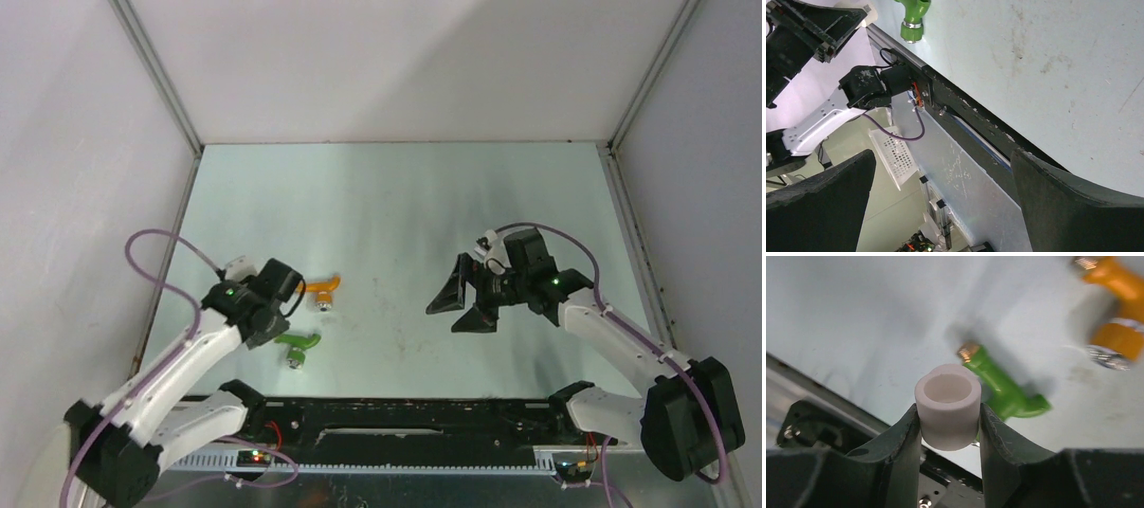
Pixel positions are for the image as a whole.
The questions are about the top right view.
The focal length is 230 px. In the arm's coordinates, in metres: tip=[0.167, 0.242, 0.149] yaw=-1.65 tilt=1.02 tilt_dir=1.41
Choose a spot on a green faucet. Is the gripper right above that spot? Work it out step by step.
Green faucet: at (913, 13)
Going straight down, the gripper lands at: (1079, 82)
Gap right in the image ≈ -0.273 m
Gap up in the image ≈ -0.021 m (as if seen from straight overhead; perspective puts the point's pixel above the landing spot)
Image right, in the arm's axes = (cos(yaw), sin(yaw)) = (cos(-1.65), sin(-1.65)) = (-0.079, -0.997)
Image up, in the arm's axes = (-sin(yaw), cos(yaw)) = (0.997, -0.079)
Move = gap right × image right + gap up × image up = -0.273 × (-0.079, -0.997) + (-0.021) × (0.997, -0.079) = (0.001, 0.274) m
New position = tip + move = (0.167, 0.242) + (0.001, 0.274) = (0.168, 0.516) m
Distance to move = √(0.001² + 0.274²) = 0.274 m
Lined up (within 0.02 m)? 0.274 ≥ 0.02, so no
